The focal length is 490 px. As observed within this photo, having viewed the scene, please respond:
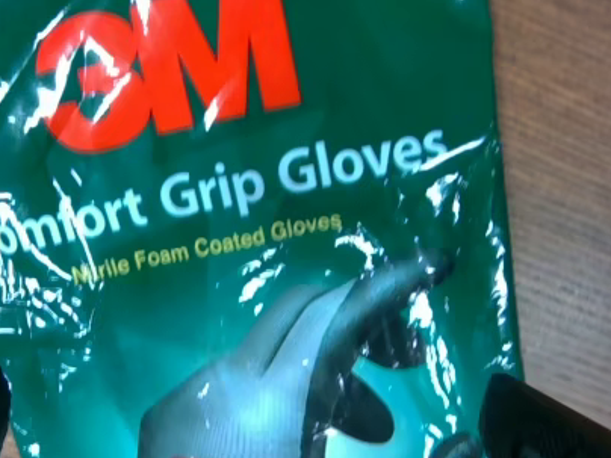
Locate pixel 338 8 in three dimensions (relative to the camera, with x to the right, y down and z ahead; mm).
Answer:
(7, -53, 118)

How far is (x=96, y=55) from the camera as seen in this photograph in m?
0.11

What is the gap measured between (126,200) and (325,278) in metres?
0.06

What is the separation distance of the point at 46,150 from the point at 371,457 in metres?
0.12

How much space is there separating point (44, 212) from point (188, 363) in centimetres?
5.5

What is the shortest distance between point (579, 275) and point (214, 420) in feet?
0.35

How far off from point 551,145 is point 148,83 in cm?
10.3

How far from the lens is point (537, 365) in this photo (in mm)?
145

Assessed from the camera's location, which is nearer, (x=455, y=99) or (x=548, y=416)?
(x=548, y=416)

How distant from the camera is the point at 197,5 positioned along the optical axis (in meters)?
0.11

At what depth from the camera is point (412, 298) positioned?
0.13 meters

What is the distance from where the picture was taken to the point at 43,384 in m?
0.13

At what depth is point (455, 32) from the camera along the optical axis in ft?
0.40

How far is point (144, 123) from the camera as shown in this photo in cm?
11.6

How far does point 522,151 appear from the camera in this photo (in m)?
0.13

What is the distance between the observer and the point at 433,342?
0.14m

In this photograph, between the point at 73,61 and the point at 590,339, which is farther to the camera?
the point at 590,339

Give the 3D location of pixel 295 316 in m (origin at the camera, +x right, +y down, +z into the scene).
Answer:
(-0.003, 0.023, 0.130)

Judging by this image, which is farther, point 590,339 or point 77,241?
point 590,339

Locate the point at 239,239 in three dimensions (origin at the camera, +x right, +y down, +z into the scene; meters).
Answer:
(-0.017, 0.003, 0.124)

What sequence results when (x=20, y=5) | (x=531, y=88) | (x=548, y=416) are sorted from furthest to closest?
(x=531, y=88) → (x=20, y=5) → (x=548, y=416)

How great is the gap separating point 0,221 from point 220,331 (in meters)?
0.06

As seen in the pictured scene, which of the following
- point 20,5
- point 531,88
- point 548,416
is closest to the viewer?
point 548,416
